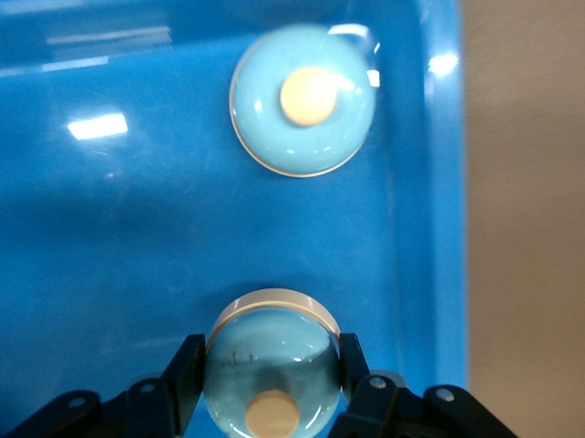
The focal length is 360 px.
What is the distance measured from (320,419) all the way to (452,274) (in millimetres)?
83

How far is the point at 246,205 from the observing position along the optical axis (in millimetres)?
176

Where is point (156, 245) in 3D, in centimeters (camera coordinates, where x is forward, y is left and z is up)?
(17.9, 7.0, -1.2)

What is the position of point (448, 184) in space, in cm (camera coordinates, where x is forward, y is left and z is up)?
(14.7, -6.4, 1.5)

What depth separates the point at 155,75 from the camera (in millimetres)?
161

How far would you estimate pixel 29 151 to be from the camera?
16.7 cm

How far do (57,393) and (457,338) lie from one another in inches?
8.48

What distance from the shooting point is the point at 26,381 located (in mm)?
194

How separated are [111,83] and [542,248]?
0.233 meters

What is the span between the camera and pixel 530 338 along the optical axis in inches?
7.90

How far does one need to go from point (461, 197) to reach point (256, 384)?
112mm

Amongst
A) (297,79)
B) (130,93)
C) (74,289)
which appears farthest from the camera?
(74,289)

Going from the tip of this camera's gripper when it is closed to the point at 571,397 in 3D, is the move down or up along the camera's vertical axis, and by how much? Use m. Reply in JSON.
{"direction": "down", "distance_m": 0.046}

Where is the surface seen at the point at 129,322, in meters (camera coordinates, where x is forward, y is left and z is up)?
(0.188, 0.088, -0.055)

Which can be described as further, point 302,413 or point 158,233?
point 158,233

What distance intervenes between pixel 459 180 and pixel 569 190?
83mm

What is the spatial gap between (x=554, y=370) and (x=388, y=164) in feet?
0.528

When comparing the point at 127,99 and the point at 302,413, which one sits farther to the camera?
the point at 127,99

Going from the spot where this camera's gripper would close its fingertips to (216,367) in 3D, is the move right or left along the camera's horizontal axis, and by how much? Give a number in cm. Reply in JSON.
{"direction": "left", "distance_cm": 2.1}

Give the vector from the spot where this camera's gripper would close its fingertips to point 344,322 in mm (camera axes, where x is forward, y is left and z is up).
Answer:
(27, -38, 5)

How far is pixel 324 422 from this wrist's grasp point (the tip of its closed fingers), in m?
0.039

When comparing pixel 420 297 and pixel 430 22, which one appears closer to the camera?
pixel 430 22

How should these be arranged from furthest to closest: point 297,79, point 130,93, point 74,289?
point 74,289
point 130,93
point 297,79

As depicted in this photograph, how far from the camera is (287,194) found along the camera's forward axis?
0.175 m

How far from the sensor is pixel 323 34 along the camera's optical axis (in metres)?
0.133

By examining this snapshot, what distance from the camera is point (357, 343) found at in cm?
14.3

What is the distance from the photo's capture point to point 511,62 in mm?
168
